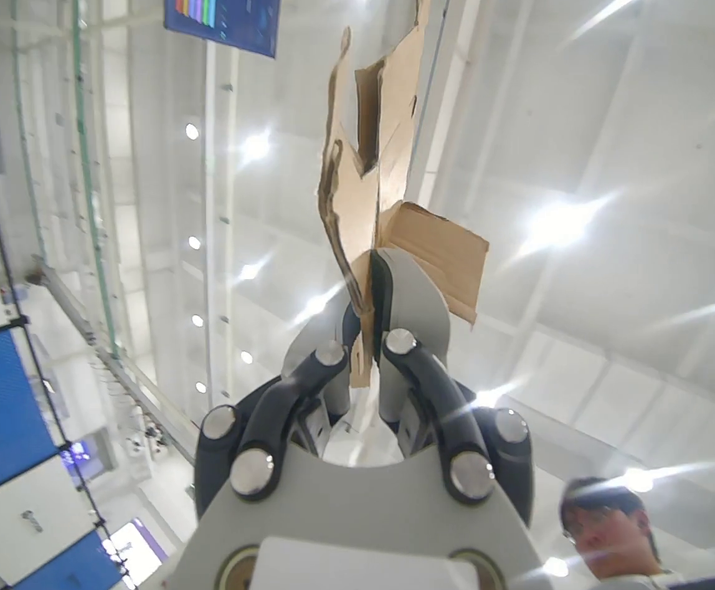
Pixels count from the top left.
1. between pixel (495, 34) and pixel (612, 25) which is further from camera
pixel (495, 34)
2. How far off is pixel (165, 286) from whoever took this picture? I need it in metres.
roughly 5.33m
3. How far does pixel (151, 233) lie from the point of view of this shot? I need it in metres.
roughly 4.93m
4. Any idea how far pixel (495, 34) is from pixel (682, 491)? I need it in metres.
roughly 5.80m
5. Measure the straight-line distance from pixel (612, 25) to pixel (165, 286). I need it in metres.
roughly 7.04m
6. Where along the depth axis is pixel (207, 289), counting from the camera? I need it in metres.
roughly 4.98m
